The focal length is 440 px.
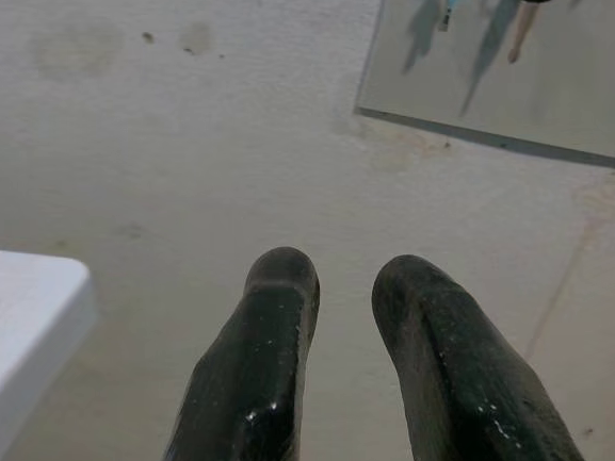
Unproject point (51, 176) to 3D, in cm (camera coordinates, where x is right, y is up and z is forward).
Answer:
(-24.7, 5.2, 41.7)

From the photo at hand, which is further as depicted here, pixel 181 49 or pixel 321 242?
pixel 321 242

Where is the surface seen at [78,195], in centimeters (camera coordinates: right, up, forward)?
(-22.5, 3.4, 42.5)

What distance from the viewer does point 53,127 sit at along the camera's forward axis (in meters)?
0.397

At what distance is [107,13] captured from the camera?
0.358m

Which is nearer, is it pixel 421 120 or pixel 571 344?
pixel 421 120

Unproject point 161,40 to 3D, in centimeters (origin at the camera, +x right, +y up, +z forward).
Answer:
(-12.3, 16.0, 36.6)

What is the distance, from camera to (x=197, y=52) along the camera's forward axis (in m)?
0.369

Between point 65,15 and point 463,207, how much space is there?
15.46 inches

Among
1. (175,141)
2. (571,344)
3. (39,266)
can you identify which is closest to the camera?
(39,266)

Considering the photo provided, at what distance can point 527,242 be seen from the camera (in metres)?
0.442

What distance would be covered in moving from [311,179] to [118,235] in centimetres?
20.6

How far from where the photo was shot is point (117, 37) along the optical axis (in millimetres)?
365

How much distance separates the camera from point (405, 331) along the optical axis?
0.262 feet

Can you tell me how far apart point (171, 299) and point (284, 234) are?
0.488 ft

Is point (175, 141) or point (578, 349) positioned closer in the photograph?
point (175, 141)

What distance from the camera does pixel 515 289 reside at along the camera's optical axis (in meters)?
0.467

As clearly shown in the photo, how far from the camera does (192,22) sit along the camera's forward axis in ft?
1.179

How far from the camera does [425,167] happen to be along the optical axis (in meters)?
0.409

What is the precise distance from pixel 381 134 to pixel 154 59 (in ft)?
0.686

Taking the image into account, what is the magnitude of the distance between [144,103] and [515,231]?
38.0 centimetres

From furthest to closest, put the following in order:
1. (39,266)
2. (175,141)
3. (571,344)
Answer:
(571,344) > (175,141) > (39,266)
